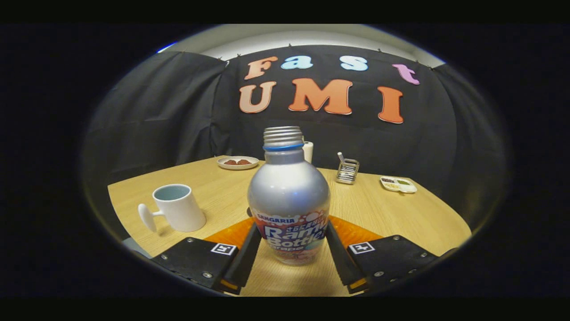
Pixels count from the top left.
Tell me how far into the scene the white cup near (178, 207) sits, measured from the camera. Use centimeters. About 17.6cm from the camera.
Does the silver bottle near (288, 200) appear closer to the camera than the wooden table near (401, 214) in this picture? Yes
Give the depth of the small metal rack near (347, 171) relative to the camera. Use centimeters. Roughly 53.9cm from the viewpoint.
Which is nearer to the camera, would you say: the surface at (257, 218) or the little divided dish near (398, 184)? The surface at (257, 218) is closest.
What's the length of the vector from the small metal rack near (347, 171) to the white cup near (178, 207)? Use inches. Just about 21.5in.
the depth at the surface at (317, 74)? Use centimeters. The depth is 71.6cm.
